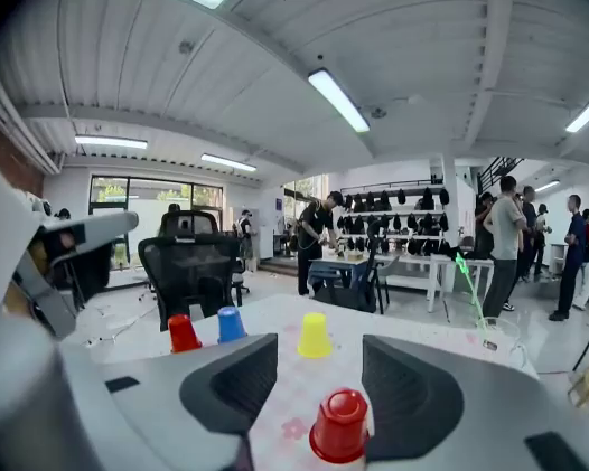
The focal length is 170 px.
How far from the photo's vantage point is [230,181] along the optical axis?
4.925 meters

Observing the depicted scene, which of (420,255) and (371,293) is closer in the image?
(371,293)

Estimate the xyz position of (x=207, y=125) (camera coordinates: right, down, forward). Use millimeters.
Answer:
(-1471, -1836, 2502)

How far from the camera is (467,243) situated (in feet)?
9.508

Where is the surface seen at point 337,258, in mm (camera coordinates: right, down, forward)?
(616, 335, 2353)

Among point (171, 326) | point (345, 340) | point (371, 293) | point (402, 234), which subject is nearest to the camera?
point (171, 326)

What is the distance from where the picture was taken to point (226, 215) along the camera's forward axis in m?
4.953

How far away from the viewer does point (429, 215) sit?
2.162 metres

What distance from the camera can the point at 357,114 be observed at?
5.813ft

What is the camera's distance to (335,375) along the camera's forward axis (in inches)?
9.13

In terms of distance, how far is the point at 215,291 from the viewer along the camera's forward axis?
93.4cm

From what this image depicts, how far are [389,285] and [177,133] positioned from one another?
4567 millimetres

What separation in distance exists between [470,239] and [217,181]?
7022 millimetres

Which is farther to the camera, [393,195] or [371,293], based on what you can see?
[393,195]

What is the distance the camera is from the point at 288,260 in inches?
210.75

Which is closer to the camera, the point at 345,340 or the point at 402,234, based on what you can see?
the point at 345,340

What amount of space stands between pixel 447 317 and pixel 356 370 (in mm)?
2359

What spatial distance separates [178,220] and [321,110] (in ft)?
8.065

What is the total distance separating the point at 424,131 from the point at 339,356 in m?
3.563

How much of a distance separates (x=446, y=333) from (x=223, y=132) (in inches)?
143.04

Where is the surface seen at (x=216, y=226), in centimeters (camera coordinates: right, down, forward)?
(-43.8, -5.5, 93.0)

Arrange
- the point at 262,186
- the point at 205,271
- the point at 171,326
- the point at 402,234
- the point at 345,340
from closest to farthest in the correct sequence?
the point at 171,326, the point at 345,340, the point at 205,271, the point at 402,234, the point at 262,186

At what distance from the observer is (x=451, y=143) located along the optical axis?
2202mm
